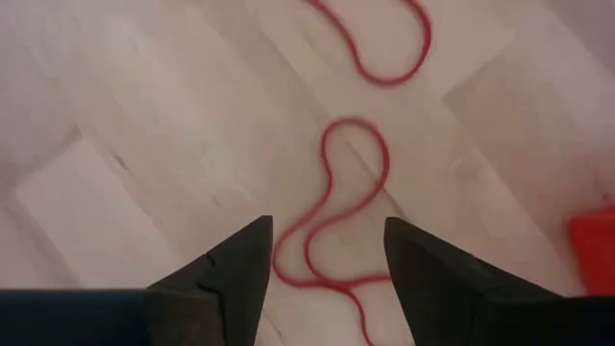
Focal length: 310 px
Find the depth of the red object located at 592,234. 12.8 cm
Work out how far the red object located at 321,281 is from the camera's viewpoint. 14.0 cm
